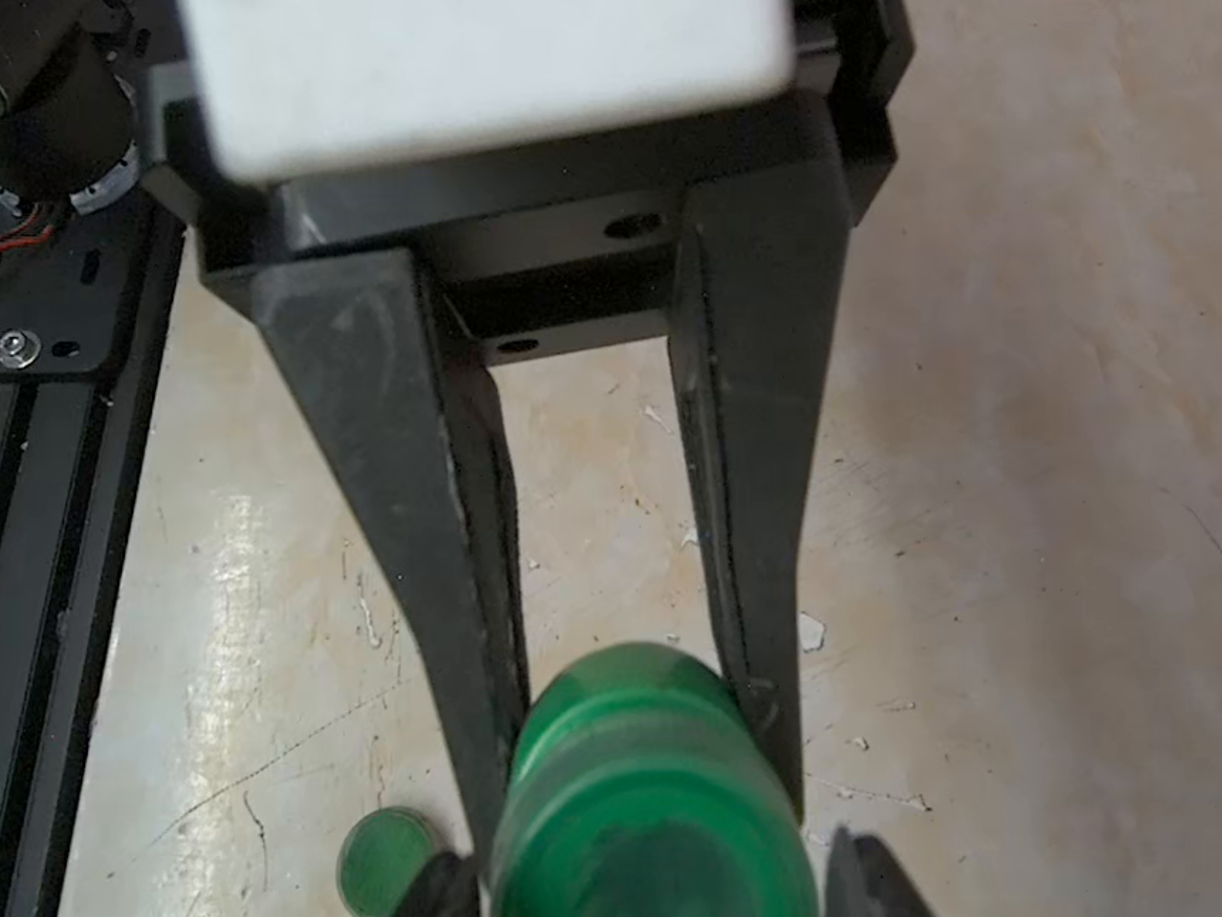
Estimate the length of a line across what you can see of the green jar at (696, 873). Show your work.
Physical size ≈ 3.2 cm
Endpoints: (492, 873), (812, 873)
Size in pixels = 812 − 492 = 320 px
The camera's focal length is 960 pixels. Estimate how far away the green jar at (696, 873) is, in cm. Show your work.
Distance from the camera = focal length × physical size ÷ size in pixels = 960 × 3.2 ÷ 320 = 9.6 cm
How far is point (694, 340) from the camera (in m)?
0.115
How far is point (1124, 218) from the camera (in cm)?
44.5
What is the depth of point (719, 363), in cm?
11.2
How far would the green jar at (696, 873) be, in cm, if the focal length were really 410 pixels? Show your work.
Distance from the camera = focal length × physical size ÷ size in pixels = 410 × 3.2 ÷ 320 = 4.1 cm
